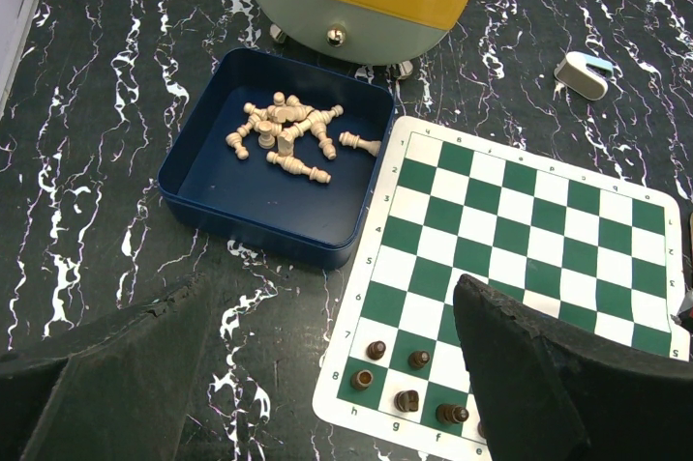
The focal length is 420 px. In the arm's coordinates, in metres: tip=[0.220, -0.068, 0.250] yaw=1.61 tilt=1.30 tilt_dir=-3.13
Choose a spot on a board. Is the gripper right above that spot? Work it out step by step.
Board: at (560, 233)
Spot straight below the gripper: (308, 363)
Gap right in the image ≈ 0.261 m
Gap up in the image ≈ 0.133 m
Image right, in the arm's axes = (cos(yaw), sin(yaw)) = (cos(1.61), sin(1.61)) = (-0.039, 0.999)
Image up, in the arm's axes = (-sin(yaw), cos(yaw)) = (-0.999, -0.039)
Move = gap right × image right + gap up × image up = 0.261 × (-0.039, 0.999) + 0.133 × (-0.999, -0.039) = (-0.143, 0.256) m
Target = tip + move = (0.220, -0.068) + (-0.143, 0.256) = (0.077, 0.188) m
Length of the move = √((-0.143)² + 0.256²) = 0.293 m
Lined up (within 0.02 m)? 0.293 ≥ 0.02, so no
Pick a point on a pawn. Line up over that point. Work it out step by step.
Pawn: at (318, 128)
Spot straight below the gripper: (308, 363)
Gap right in the image ≈ 0.004 m
Gap up in the image ≈ 0.239 m
Image right, in the arm's axes = (cos(yaw), sin(yaw)) = (cos(1.61), sin(1.61)) = (-0.039, 0.999)
Image up, in the arm's axes = (-sin(yaw), cos(yaw)) = (-0.999, -0.039)
Move = gap right × image right + gap up × image up = 0.004 × (-0.039, 0.999) + 0.239 × (-0.999, -0.039) = (-0.239, -0.005) m
Target = tip + move = (0.220, -0.068) + (-0.239, -0.005) = (-0.019, -0.073) m
Length of the move = √((-0.239)² + (-0.005)²) = 0.239 m
Lined up already (within 0.02 m)? 0.239 ≥ 0.02, so no
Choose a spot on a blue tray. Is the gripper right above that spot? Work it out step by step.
Blue tray: at (295, 216)
Spot straight below the gripper: (308, 363)
Gap right in the image ≈ -0.017 m
Gap up in the image ≈ 0.140 m
Image right, in the arm's axes = (cos(yaw), sin(yaw)) = (cos(1.61), sin(1.61)) = (-0.039, 0.999)
Image up, in the arm's axes = (-sin(yaw), cos(yaw)) = (-0.999, -0.039)
Move = gap right × image right + gap up × image up = -0.017 × (-0.039, 0.999) + 0.140 × (-0.999, -0.039) = (-0.139, -0.022) m
Target = tip + move = (0.220, -0.068) + (-0.139, -0.022) = (0.081, -0.090) m
Length of the move = √((-0.139)² + (-0.022)²) = 0.141 m
Lined up (within 0.02 m)? 0.141 ≥ 0.02, so no
